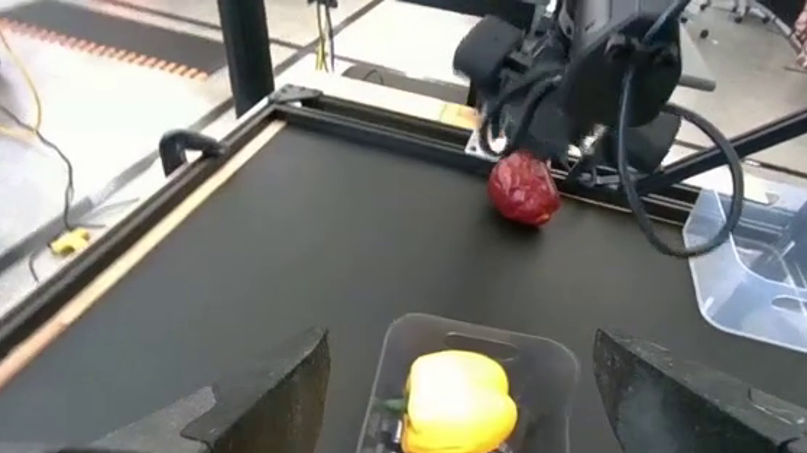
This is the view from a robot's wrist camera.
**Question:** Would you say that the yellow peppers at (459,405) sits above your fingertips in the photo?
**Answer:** no

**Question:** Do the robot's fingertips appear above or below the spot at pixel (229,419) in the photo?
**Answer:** above

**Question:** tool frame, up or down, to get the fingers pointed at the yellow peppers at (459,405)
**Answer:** down

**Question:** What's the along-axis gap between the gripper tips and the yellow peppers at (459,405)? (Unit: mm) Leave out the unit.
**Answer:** 164

